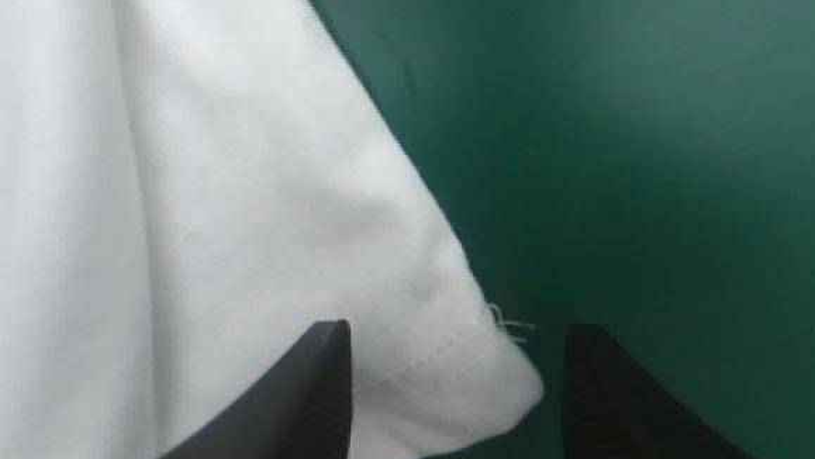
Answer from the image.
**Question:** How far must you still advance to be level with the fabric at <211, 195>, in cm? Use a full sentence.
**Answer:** The approach-axis offset between the TCP and the fabric at <211, 195> is 1.6 cm.

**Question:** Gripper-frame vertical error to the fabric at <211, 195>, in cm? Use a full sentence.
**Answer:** For the arm to point straight at the fabric at <211, 195>, its up/down shift in gripper coordinates is 2.7 cm up.

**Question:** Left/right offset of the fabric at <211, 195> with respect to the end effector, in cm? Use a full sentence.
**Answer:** The arm's lateral step to align the jaws with the fabric at <211, 195> is 4.5 cm left.

